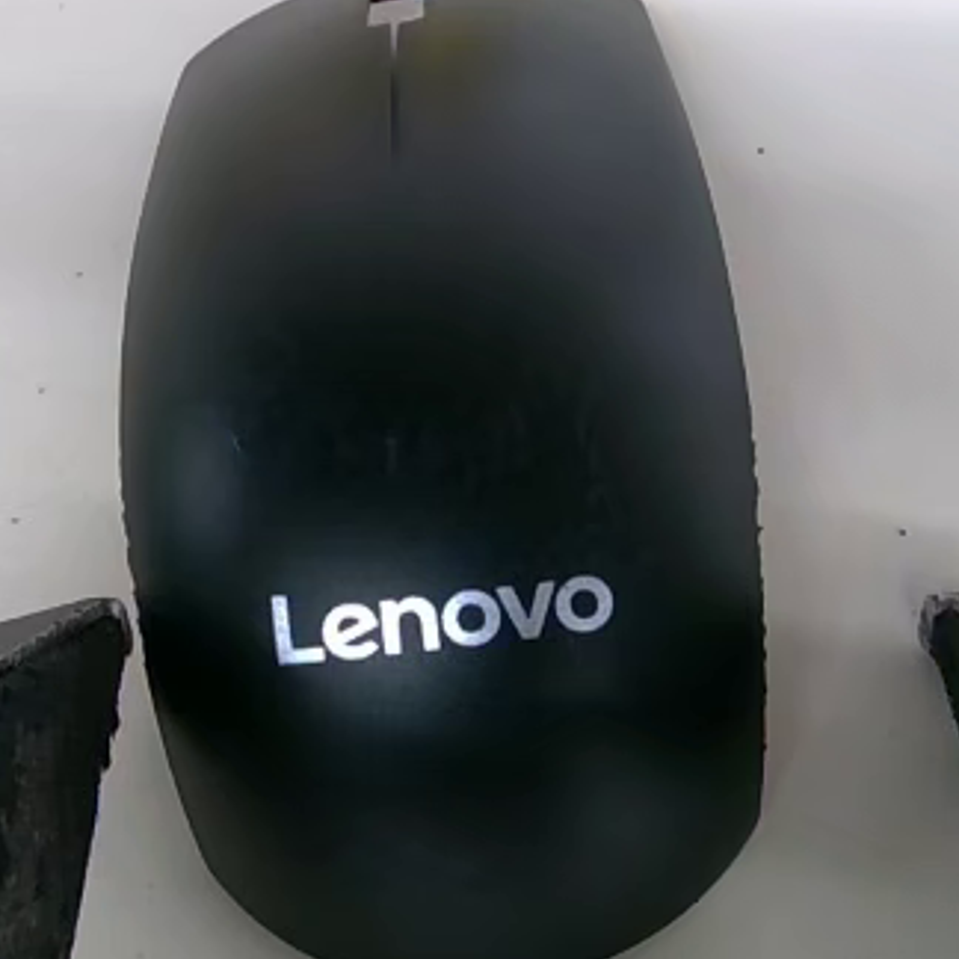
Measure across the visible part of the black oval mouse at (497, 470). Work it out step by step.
Actual span ≈ 5.3 cm
Endpoints: (124, 502), (749, 450)
Apparent span = √((749 − 124)² + (502 − 450)²) = 627 px
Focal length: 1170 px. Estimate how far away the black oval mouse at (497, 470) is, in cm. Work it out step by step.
Distance = focal length × actual span / apparent span = 1170 × 5.3 / 627 = 9.9 cm
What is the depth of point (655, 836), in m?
0.090
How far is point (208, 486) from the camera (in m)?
0.095
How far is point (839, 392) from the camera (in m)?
0.109
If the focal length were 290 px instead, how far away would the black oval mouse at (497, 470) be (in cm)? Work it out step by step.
Distance = focal length × actual span / apparent span = 290 × 5.3 / 627 = 2.5 cm
